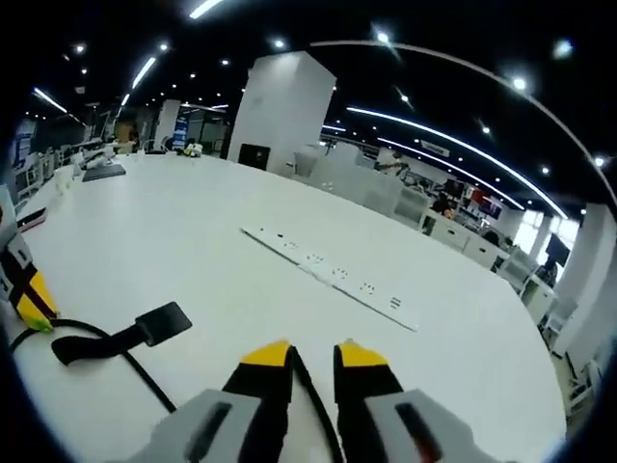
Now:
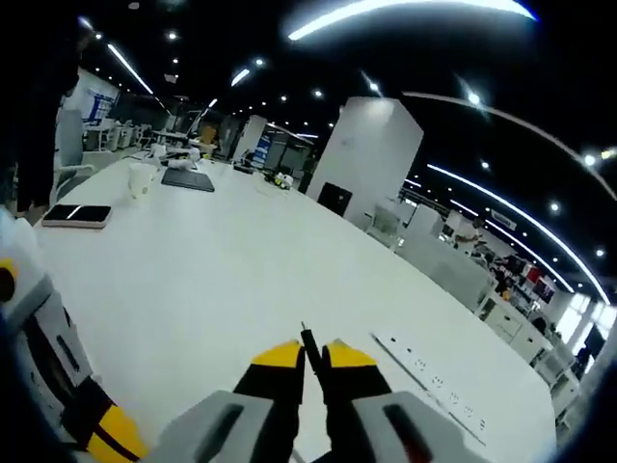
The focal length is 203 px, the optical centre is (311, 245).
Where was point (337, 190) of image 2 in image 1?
[255, 148]
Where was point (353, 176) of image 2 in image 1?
[269, 131]
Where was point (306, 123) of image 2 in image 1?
[218, 95]
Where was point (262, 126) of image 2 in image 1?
[177, 109]
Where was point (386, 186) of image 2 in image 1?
[304, 134]
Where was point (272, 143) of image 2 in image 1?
[189, 123]
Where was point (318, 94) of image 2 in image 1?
[225, 62]
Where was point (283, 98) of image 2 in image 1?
[192, 76]
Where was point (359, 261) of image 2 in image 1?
[254, 190]
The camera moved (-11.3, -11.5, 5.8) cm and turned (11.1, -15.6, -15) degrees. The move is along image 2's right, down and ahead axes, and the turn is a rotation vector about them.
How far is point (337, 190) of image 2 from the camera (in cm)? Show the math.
Match in image 1: (255, 148)
Lens distortion: too large to triangulate
Depth by eye: about 267.1 cm
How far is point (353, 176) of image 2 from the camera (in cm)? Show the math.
Match in image 1: (269, 131)
Lens distortion: too large to triangulate
Depth by eye: about 277.0 cm
